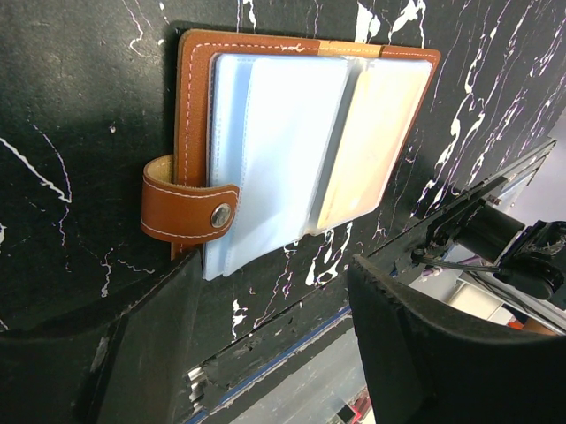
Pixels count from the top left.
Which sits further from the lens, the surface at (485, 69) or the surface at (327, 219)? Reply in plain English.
That's the surface at (485, 69).
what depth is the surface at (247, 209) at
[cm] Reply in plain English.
Roughly 14.5 centimeters.
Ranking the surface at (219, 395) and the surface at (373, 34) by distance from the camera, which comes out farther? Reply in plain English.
The surface at (219, 395) is the farther one.
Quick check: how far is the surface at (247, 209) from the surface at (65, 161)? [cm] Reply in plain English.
Somewhere around 6.8 centimeters.
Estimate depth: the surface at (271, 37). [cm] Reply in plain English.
It's 11.7 centimeters away.
